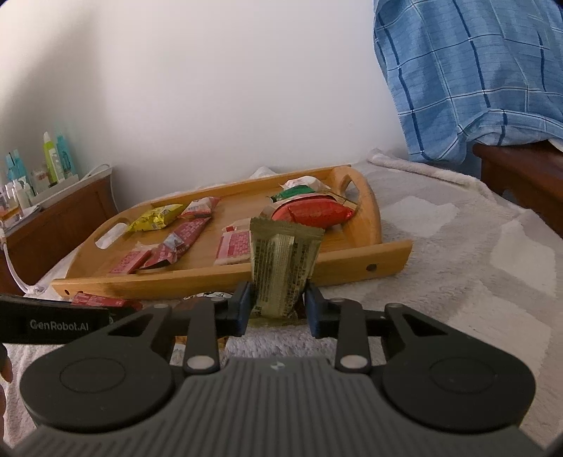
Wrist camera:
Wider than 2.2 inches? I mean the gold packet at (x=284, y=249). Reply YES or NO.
NO

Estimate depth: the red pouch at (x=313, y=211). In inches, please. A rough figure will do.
9 inches

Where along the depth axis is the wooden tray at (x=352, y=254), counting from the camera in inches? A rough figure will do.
7 inches

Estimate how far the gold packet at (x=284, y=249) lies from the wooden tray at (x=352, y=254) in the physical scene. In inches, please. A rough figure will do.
3 inches

